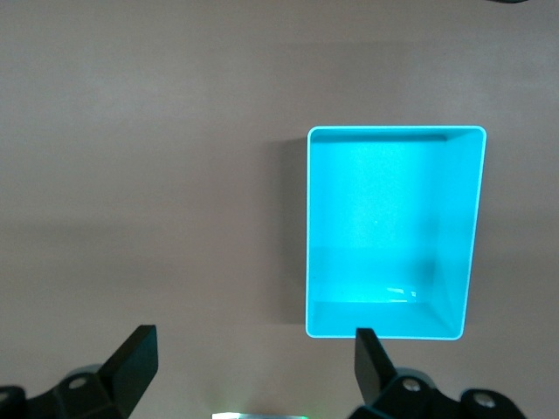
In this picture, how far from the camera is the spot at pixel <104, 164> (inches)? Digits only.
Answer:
22
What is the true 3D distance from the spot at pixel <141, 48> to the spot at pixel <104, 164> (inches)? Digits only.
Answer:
8
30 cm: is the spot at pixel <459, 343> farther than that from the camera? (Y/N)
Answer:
Y
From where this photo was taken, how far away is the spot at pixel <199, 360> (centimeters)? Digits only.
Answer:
63
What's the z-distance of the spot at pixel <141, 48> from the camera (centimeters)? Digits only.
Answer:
52
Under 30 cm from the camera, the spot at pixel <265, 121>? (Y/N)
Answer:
N
